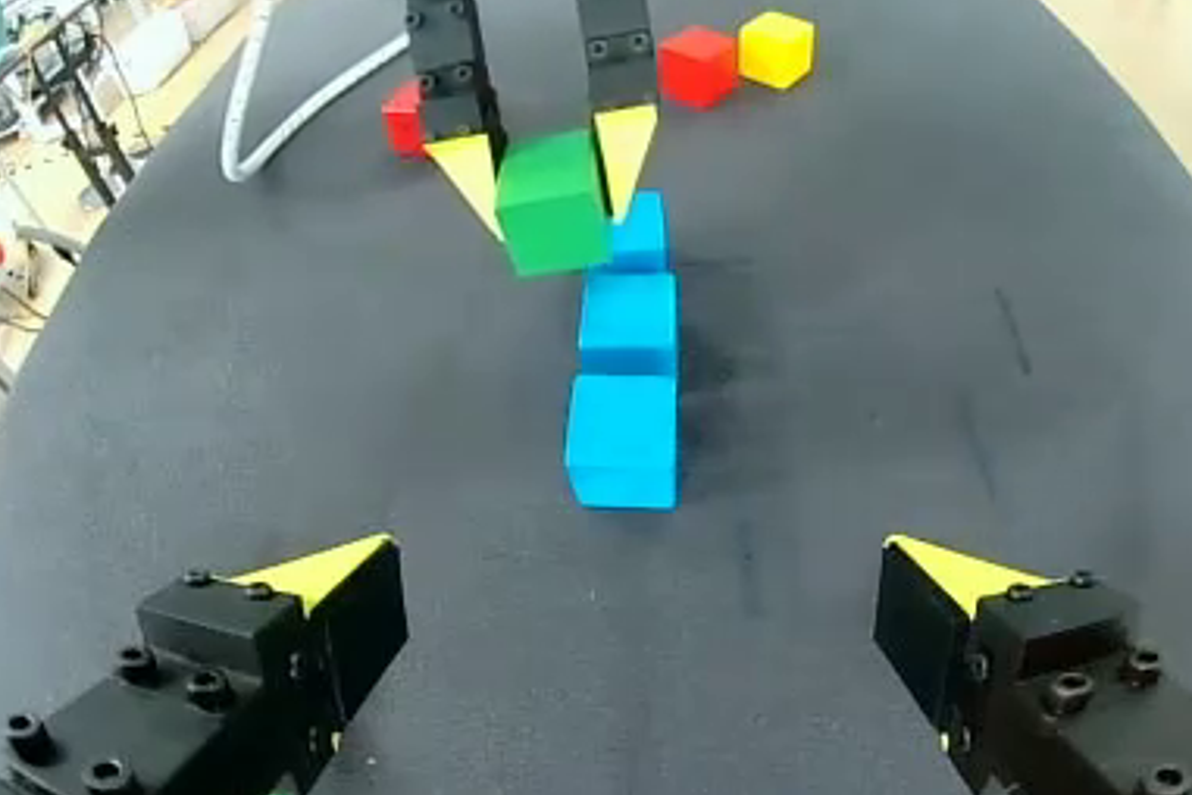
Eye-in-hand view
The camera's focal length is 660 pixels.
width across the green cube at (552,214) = 31 millimeters
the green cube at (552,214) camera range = 186 millimeters
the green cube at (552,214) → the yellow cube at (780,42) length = 205 millimeters
